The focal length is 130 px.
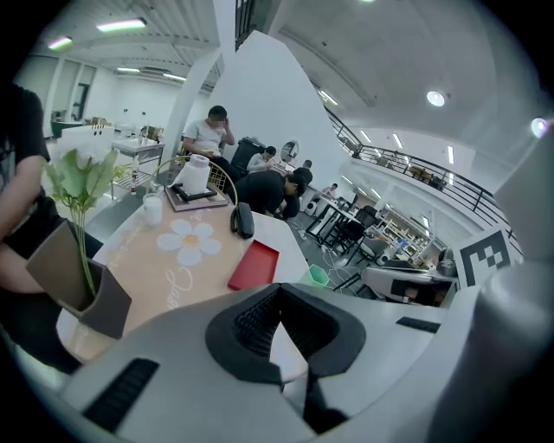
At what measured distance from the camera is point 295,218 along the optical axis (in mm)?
2853

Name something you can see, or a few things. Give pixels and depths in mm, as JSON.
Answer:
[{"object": "tray", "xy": [254, 265], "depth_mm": 363}]

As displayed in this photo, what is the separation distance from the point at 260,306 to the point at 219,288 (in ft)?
0.784

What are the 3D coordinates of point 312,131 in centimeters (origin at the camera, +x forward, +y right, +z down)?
(290.0, 86.5, -225.1)

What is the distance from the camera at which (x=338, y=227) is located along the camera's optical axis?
2.500 meters

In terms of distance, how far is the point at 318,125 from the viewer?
2.848 meters

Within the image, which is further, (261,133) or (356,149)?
(356,149)

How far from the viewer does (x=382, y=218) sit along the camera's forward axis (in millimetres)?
3739

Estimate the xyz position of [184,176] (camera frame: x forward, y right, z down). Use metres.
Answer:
(0.392, -0.330, -0.156)

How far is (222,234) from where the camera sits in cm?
40.6

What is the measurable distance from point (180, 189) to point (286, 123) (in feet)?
10.210

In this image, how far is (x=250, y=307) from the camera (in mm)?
68

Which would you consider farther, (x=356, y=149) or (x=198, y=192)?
(x=356, y=149)

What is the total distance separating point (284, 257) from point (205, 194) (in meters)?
0.384

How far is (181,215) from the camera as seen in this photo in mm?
375

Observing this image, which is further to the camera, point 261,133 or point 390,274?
point 261,133

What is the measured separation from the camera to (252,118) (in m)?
2.337

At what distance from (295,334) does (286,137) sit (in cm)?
342.3
